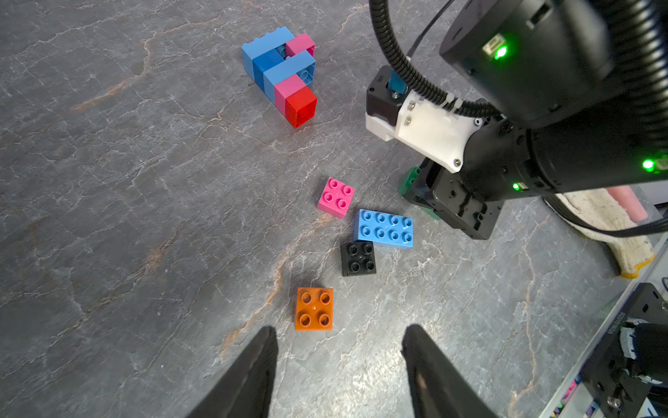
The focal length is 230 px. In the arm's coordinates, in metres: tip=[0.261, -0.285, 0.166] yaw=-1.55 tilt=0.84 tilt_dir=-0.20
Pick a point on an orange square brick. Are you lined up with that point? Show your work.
Orange square brick: at (314, 318)
Spot straight below the gripper: (306, 317)
Gap right in the picture: about 0.007 m
Gap up in the picture: about -0.001 m
Picture right, in the arm's axes = (cos(yaw), sin(yaw)) = (cos(-1.55), sin(-1.55)) = (0.021, -1.000)
Picture up, in the arm's axes = (-sin(yaw), cos(yaw)) = (1.000, 0.021)
Move = gap right * picture right + gap up * picture up = 0.007 * (0.021, -1.000) + (-0.001) * (1.000, 0.021) = (-0.001, -0.007) m
Goal = tip + move = (0.261, -0.285) + (-0.001, -0.007) = (0.260, -0.292) m
Length of the move = sqrt((-0.001)^2 + (-0.007)^2) = 0.007 m
Lined up (within 0.02 m)? 0.007 < 0.02, so yes
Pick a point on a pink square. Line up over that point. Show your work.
Pink square: at (337, 193)
Spot straight below the gripper: (306, 317)
Gap right in the picture: about 0.032 m
Gap up in the picture: about 0.114 m
Picture right, in the arm's axes = (cos(yaw), sin(yaw)) = (cos(-1.55), sin(-1.55)) = (0.021, -1.000)
Picture up, in the arm's axes = (-sin(yaw), cos(yaw)) = (1.000, 0.021)
Move = gap right * picture right + gap up * picture up = 0.032 * (0.021, -1.000) + 0.114 * (1.000, 0.021) = (0.115, -0.030) m
Goal = tip + move = (0.261, -0.285) + (0.115, -0.030) = (0.376, -0.315) m
Length of the move = sqrt(0.115^2 + (-0.030)^2) = 0.119 m
Lined up already (within 0.02 m)? 0.119 >= 0.02, so no
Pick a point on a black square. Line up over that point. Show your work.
Black square: at (358, 257)
Spot straight below the gripper: (306, 317)
Gap right in the picture: about 0.054 m
Gap up in the picture: about 0.051 m
Picture right, in the arm's axes = (cos(yaw), sin(yaw)) = (cos(-1.55), sin(-1.55)) = (0.021, -1.000)
Picture up, in the arm's axes = (-sin(yaw), cos(yaw)) = (1.000, 0.021)
Move = gap right * picture right + gap up * picture up = 0.054 * (0.021, -1.000) + 0.051 * (1.000, 0.021) = (0.052, -0.053) m
Goal = tip + move = (0.261, -0.285) + (0.052, -0.053) = (0.313, -0.338) m
Length of the move = sqrt(0.052^2 + (-0.053)^2) = 0.074 m
Lined up already (within 0.02 m)? 0.074 >= 0.02, so no
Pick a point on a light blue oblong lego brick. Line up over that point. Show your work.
Light blue oblong lego brick: at (261, 45)
Spot straight below the gripper: (306, 317)
Gap right in the picture: about -0.062 m
Gap up in the picture: about 0.271 m
Picture right, in the arm's axes = (cos(yaw), sin(yaw)) = (cos(-1.55), sin(-1.55)) = (0.021, -1.000)
Picture up, in the arm's axes = (-sin(yaw), cos(yaw)) = (1.000, 0.021)
Move = gap right * picture right + gap up * picture up = -0.062 * (0.021, -1.000) + 0.271 * (1.000, 0.021) = (0.270, 0.068) m
Goal = tip + move = (0.261, -0.285) + (0.270, 0.068) = (0.531, -0.217) m
Length of the move = sqrt(0.270^2 + 0.068^2) = 0.278 m
Lined up already (within 0.02 m)? 0.278 >= 0.02, so no
